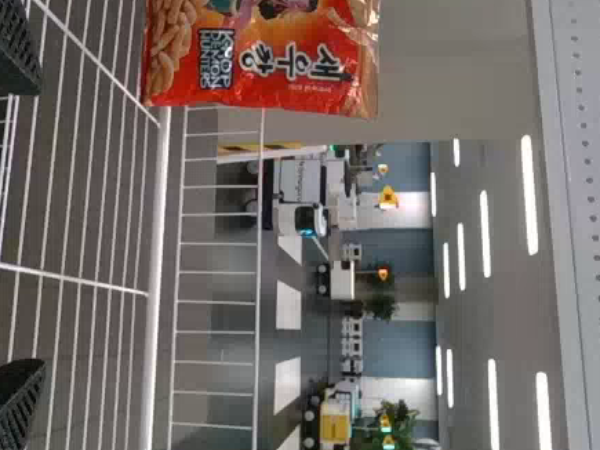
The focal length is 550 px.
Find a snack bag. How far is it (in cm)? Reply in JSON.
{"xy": [255, 28], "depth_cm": 47.1}
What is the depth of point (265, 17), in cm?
47.0
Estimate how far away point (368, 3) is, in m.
0.472
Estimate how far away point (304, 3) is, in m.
0.472
